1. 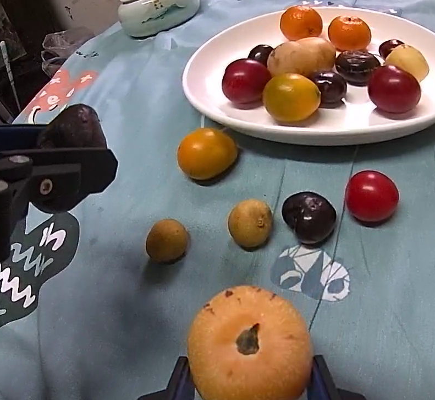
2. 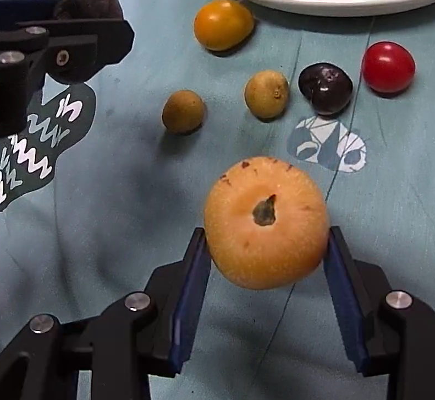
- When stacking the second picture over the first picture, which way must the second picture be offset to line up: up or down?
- down
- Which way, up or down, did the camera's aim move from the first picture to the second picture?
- down
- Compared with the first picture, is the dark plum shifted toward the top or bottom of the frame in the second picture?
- top
